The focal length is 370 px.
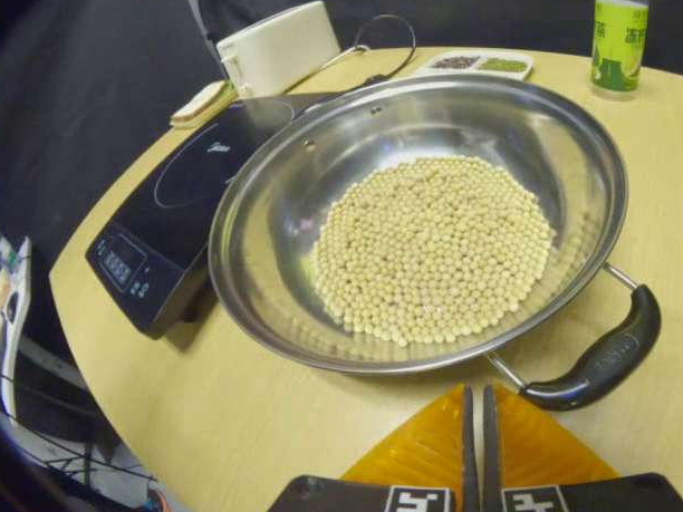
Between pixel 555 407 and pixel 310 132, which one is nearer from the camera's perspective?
pixel 555 407

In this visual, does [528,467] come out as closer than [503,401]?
Yes

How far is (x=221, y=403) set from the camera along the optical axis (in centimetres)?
25.0

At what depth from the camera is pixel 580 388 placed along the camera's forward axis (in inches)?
4.49

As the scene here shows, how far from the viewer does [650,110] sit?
0.866 feet

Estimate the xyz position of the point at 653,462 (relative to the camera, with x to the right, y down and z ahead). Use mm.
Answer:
(150, 134, 105)

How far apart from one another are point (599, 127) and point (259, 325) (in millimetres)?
239

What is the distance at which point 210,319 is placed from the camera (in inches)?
12.02

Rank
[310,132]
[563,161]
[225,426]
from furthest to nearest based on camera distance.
[310,132], [225,426], [563,161]

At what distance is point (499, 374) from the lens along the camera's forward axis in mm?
181

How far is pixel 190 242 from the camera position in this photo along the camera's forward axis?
0.301 meters

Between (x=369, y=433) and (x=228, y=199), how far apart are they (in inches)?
7.99

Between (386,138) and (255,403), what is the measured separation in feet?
0.856

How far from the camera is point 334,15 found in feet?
2.189

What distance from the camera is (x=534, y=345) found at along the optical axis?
7.17 inches

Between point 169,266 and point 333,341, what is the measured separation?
181 millimetres

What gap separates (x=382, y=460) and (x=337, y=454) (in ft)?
0.409

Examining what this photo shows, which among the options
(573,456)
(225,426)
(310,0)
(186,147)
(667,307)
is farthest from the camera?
(310,0)

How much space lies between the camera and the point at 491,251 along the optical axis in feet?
0.714

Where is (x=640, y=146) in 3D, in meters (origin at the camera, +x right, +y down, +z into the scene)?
(0.276, -0.126, 0.239)

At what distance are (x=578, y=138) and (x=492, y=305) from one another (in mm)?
136

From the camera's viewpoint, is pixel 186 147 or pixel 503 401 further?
pixel 186 147

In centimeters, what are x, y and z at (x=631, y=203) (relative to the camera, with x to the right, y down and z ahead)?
(22.3, -4.9, 21.0)
